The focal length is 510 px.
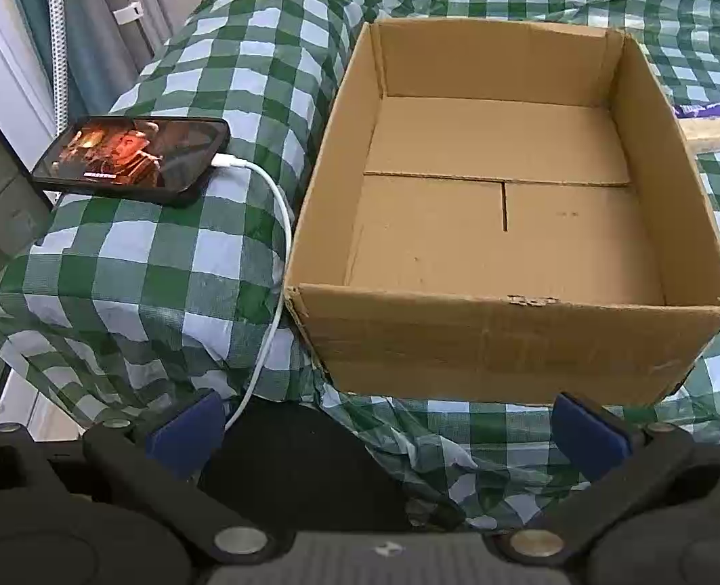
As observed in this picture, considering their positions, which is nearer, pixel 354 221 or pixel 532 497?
pixel 532 497

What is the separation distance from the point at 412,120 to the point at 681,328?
355 millimetres

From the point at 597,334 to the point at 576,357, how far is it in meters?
0.028

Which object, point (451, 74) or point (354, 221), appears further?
point (451, 74)

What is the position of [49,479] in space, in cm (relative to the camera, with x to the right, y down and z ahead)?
(-5.4, 3.2, 7.0)

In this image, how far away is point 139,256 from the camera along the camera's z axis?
0.283 m

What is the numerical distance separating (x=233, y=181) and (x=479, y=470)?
11.00 inches

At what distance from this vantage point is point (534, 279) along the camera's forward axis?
1.275 feet

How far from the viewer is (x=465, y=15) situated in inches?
25.97

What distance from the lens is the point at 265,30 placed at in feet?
1.419

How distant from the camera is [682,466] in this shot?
75mm

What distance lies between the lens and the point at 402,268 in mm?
410

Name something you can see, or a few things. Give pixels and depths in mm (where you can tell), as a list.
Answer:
- lit phone (132,159): 316 mm
- empty cardboard box (664,159): 345 mm
- white cable (286,236)

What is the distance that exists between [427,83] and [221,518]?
53.0cm

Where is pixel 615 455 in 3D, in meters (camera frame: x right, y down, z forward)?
(0.054, 0.036, 0.094)

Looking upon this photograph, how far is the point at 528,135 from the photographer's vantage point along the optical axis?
1.581 ft

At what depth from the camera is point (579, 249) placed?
398 mm
